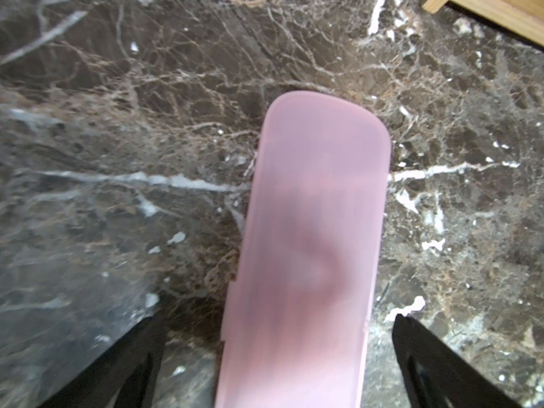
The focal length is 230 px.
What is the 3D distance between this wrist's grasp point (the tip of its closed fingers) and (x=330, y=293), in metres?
0.049

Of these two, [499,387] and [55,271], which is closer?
[55,271]

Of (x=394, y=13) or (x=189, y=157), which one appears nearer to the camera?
(x=189, y=157)

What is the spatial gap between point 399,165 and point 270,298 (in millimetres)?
113

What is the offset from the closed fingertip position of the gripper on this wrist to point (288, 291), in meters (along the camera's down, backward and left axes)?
(-0.002, -0.034, -0.004)

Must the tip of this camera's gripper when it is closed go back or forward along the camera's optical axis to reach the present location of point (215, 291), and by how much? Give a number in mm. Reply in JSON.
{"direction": "forward", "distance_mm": 28}

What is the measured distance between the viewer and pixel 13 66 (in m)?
0.110

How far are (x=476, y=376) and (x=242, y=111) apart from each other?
0.452 ft

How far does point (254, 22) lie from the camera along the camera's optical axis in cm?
13.0

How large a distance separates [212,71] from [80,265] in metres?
0.112

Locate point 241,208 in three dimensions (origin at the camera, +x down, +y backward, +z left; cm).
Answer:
(0.2, -12.7, 1.7)

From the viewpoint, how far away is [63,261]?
0.368ft

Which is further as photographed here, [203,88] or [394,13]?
[394,13]

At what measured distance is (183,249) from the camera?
0.122 m

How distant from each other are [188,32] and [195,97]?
0.033m

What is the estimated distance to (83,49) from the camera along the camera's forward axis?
0.115 meters

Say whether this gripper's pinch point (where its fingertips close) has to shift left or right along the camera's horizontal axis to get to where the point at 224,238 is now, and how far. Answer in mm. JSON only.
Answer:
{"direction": "left", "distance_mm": 30}

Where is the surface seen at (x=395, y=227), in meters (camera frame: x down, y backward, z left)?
(0.014, -0.144, -0.080)

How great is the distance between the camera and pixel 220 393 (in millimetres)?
122

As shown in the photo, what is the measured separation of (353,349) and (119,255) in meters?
0.138

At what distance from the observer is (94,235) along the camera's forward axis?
0.115m

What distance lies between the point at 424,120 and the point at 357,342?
0.142m

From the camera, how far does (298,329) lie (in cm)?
13.1

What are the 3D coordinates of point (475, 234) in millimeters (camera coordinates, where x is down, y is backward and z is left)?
(20, -156, -145)

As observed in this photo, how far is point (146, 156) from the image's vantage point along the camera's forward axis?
119 millimetres
